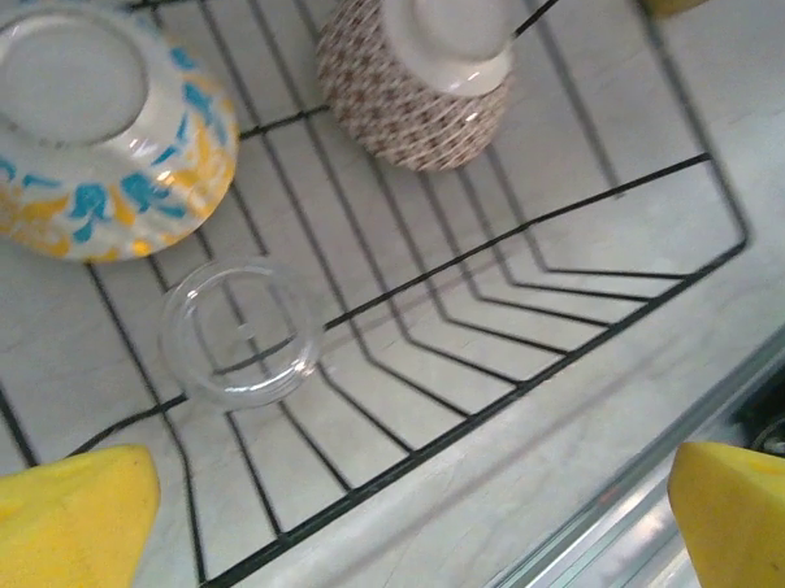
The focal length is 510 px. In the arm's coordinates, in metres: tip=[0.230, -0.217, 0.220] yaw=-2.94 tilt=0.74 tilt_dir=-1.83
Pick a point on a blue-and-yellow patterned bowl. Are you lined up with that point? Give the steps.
Blue-and-yellow patterned bowl: pixel (120, 146)
Going straight down, the gripper lands at: (271, 412)
Offset right in the image ≈ -0.072 m
Offset up in the image ≈ 0.104 m
Image right, in the arm's axes = (cos(yaw), sin(yaw)) = (cos(-2.94), sin(-2.94)) = (-0.980, -0.200)
Image up, in the arm's axes = (-sin(yaw), cos(yaw)) = (0.200, -0.980)
Move = offset right * image right + offset up * image up = -0.072 * (-0.980, -0.200) + 0.104 * (0.200, -0.980) = (0.091, -0.088) m
New position = tip + move = (0.230, -0.217) + (0.091, -0.088) = (0.321, -0.305) m
Length of the move = sqrt(0.091^2 + (-0.088)^2) = 0.127 m
Lined up (within 0.02 m)? 0.127 >= 0.02, so no
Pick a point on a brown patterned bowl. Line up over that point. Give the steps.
Brown patterned bowl: pixel (417, 126)
Going straight down, the gripper lands at: (271, 412)
Offset right in the image ≈ 0.059 m
Offset up in the image ≈ 0.145 m
Image right, in the arm's axes = (cos(yaw), sin(yaw)) = (cos(-2.94), sin(-2.94)) = (-0.980, -0.200)
Image up, in the arm's axes = (-sin(yaw), cos(yaw)) = (0.200, -0.980)
Move = offset right * image right + offset up * image up = 0.059 * (-0.980, -0.200) + 0.145 * (0.200, -0.980) = (-0.029, -0.154) m
New position = tip + move = (0.230, -0.217) + (-0.029, -0.154) = (0.201, -0.371) m
Length of the move = sqrt((-0.029)^2 + (-0.154)^2) = 0.157 m
Lined up before moving (within 0.02 m)? 0.157 >= 0.02, so no
